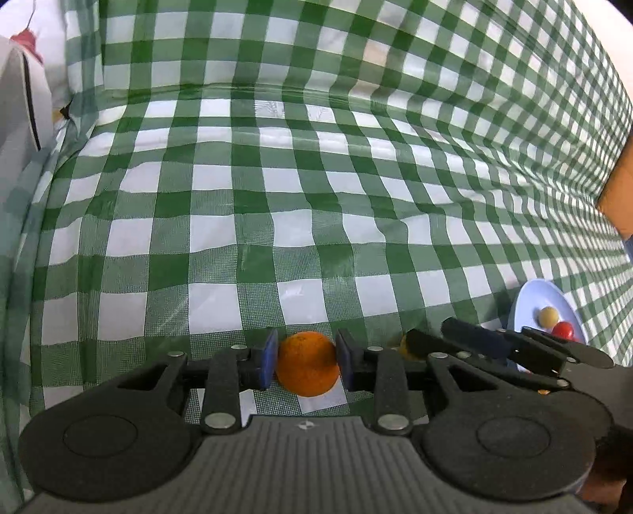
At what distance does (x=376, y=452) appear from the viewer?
5.0 centimetres

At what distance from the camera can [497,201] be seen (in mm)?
342

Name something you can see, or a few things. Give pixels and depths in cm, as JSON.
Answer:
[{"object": "checked cloth", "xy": [276, 197], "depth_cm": 23.4}]

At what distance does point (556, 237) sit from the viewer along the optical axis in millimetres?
373

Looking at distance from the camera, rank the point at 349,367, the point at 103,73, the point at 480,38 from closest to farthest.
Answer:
the point at 349,367 → the point at 103,73 → the point at 480,38

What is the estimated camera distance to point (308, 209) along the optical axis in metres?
0.232

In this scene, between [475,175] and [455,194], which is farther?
[475,175]

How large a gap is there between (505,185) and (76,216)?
534 mm

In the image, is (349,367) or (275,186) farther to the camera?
(275,186)

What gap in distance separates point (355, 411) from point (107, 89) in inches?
15.35

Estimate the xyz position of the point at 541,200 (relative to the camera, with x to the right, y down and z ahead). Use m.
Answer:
(0.427, -0.116, 0.406)

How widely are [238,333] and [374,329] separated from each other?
0.098 meters

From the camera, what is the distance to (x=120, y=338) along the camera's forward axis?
143 millimetres

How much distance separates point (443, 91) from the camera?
34.4 centimetres

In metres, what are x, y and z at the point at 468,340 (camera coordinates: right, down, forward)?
(0.117, 0.056, 0.188)

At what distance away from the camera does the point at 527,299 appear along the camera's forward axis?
0.865 ft

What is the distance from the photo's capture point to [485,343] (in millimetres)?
176

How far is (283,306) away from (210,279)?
0.051 meters
